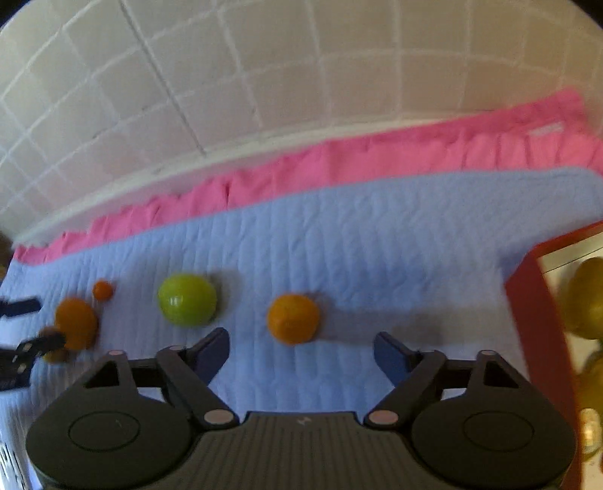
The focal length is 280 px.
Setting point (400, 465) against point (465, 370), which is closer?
point (400, 465)

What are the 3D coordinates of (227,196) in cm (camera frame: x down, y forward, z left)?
(-7.4, 28.3, 8.1)

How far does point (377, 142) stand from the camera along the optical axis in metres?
0.267

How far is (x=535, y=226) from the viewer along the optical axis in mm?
202

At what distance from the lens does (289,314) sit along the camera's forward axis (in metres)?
0.192

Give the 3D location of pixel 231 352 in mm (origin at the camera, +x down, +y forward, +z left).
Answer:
(68, 211, 57)

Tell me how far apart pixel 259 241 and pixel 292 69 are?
0.554ft

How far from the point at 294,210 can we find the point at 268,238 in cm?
3.6

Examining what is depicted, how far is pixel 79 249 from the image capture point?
0.302 meters

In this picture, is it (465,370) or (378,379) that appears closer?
(465,370)

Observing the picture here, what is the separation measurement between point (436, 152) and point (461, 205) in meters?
0.064

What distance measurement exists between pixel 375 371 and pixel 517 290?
0.123m

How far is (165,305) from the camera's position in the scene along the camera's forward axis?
20.4cm

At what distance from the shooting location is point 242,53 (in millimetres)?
198

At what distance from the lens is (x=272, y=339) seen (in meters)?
0.210

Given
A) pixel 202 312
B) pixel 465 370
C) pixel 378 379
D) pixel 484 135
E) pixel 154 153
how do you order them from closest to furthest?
pixel 465 370, pixel 378 379, pixel 202 312, pixel 484 135, pixel 154 153

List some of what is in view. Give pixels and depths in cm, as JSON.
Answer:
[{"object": "tiled wall", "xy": [264, 75], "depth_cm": 22.3}, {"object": "green apple", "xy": [187, 300], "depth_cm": 20.2}, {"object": "small orange", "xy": [293, 319], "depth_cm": 19.1}, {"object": "pink cloth", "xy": [377, 158], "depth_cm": 26.4}, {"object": "red box", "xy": [535, 302], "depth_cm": 14.0}]

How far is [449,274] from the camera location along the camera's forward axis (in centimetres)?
20.4
